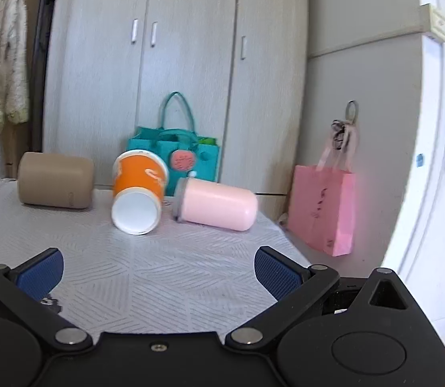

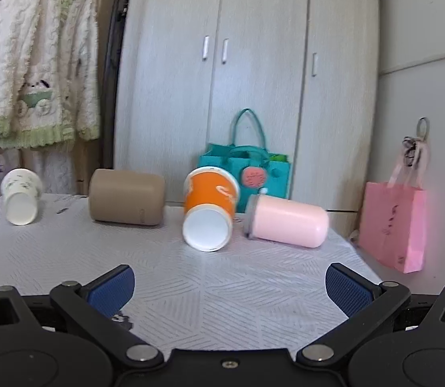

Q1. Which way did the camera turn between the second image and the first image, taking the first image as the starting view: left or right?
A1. left

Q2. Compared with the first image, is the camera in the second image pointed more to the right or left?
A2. left

